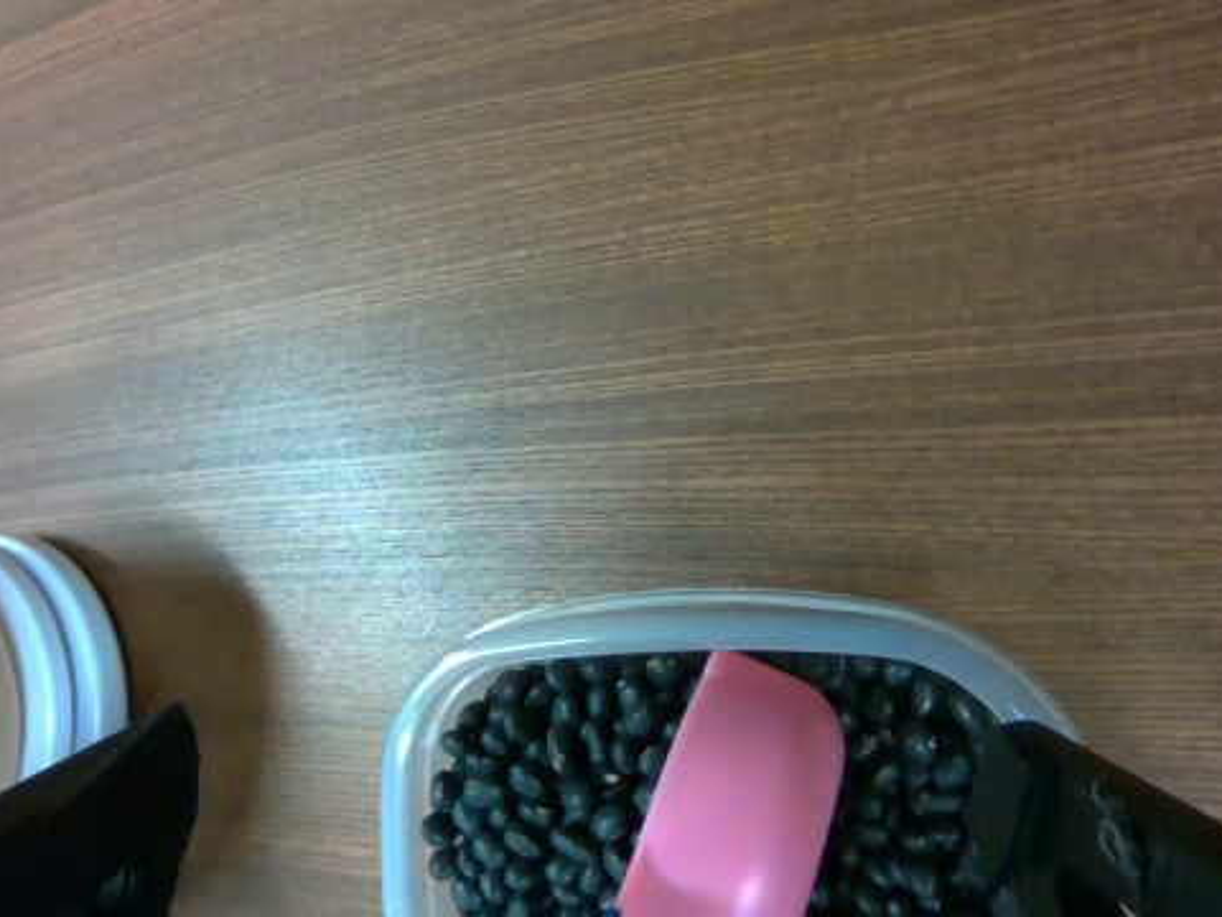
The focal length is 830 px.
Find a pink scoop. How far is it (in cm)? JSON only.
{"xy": [739, 818], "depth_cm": 16.7}
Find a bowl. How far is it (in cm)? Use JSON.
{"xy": [693, 620], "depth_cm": 18.4}
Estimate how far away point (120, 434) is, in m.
0.358
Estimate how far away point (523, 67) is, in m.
0.297
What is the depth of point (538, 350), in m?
0.284
